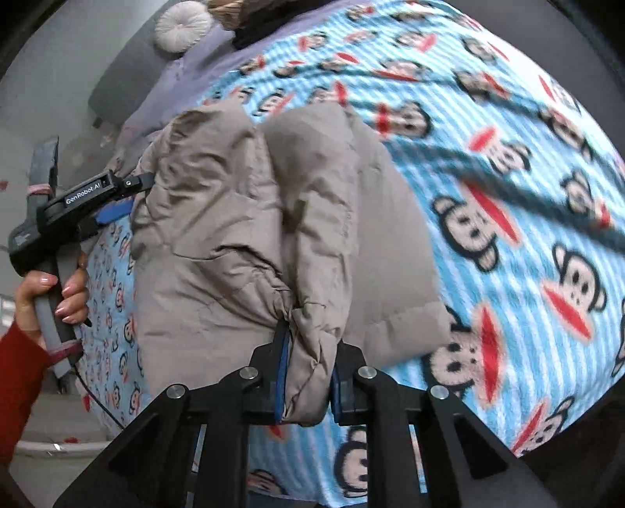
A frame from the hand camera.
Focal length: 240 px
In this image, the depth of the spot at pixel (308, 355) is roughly 96 mm.
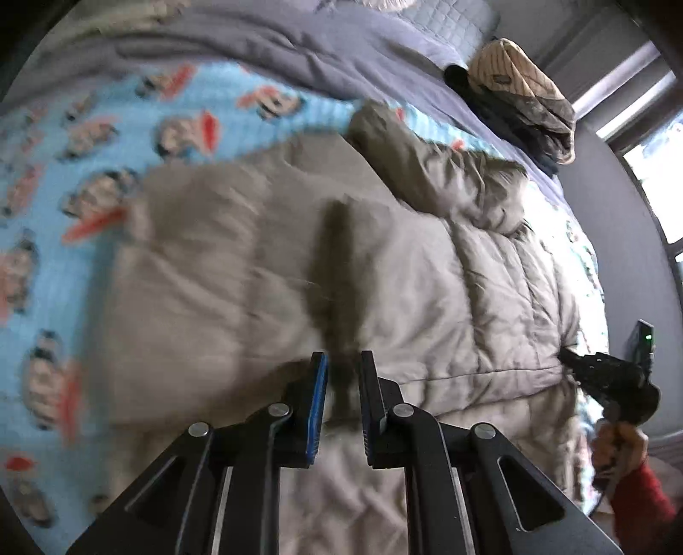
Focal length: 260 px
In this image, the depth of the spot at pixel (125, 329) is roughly 101 mm.
